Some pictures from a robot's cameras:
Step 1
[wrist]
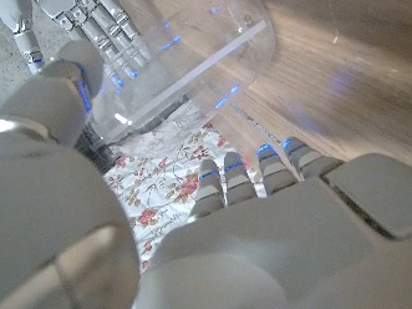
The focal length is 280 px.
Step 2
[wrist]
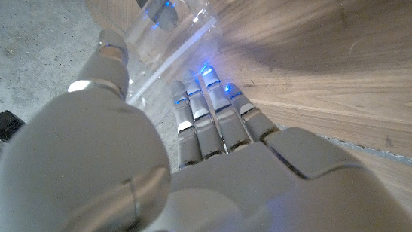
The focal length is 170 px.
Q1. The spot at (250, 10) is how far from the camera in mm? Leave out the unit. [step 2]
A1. 152

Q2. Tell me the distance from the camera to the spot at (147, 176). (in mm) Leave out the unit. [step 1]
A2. 814

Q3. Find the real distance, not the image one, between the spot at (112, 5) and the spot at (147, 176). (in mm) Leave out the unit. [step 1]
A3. 502

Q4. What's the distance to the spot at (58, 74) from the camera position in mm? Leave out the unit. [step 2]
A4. 635

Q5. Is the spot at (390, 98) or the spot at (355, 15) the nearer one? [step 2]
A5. spot at (355, 15)

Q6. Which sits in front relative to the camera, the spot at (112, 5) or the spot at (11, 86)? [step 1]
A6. spot at (112, 5)

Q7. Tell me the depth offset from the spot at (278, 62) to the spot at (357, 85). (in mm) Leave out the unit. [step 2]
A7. -40

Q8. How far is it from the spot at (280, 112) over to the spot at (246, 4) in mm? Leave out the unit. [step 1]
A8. 117

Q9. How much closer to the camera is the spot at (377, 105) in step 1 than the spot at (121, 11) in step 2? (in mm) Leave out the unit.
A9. 253

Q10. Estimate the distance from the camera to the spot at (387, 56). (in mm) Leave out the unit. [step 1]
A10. 99

